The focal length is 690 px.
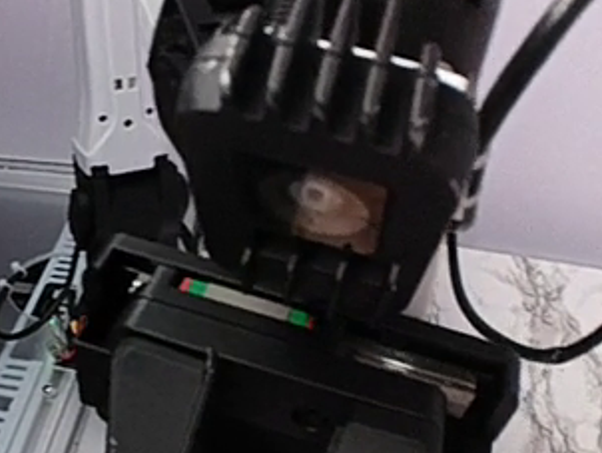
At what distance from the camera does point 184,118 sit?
78 mm

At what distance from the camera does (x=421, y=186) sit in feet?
0.25

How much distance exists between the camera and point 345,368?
5.31 inches

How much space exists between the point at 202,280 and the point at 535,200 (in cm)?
69.4

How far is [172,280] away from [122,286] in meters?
0.01

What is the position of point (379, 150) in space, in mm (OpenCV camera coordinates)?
(8, -8, 73)

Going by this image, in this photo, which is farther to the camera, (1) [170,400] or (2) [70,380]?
(2) [70,380]

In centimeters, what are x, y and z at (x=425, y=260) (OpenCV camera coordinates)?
(1.7, 0.4, 9.4)

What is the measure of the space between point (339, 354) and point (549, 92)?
646mm

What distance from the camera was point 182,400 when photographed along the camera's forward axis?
4.83 inches

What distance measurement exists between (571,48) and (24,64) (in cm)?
58.2

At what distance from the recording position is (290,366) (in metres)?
0.13

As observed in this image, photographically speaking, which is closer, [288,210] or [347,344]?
[288,210]

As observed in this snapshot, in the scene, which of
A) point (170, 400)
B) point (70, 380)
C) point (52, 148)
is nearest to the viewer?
point (170, 400)

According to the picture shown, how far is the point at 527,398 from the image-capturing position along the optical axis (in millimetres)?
561

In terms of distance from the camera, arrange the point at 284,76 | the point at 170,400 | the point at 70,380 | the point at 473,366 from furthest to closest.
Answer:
the point at 70,380 > the point at 473,366 > the point at 170,400 > the point at 284,76

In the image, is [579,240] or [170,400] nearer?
[170,400]

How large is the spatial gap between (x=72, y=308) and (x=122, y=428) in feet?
1.54

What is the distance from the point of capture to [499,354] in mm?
145

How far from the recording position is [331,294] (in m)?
0.11

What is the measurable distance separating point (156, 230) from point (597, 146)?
0.51 metres

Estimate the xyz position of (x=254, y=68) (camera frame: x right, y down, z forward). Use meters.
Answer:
(-0.005, -0.018, 0.076)

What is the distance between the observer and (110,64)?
439 mm
